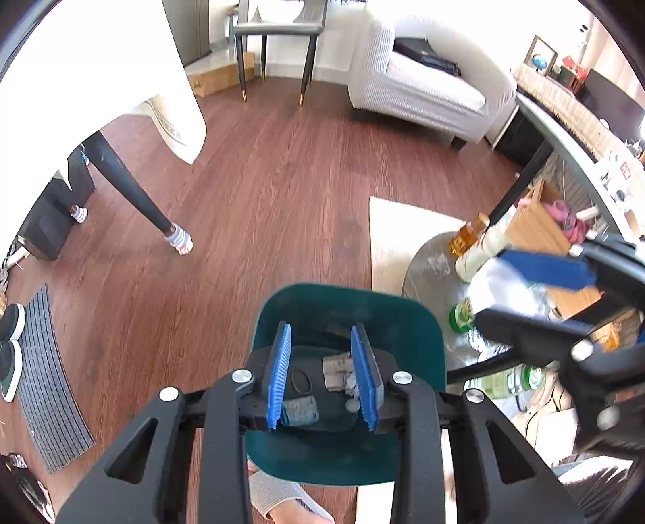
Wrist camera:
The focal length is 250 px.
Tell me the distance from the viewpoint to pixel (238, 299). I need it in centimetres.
54.8 centimetres
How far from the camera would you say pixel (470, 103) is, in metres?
0.749 metres
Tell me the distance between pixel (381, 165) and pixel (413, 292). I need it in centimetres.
59.5 centimetres
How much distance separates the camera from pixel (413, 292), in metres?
0.464 metres
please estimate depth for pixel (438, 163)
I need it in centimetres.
94.9 centimetres
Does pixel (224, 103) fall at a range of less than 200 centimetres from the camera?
yes
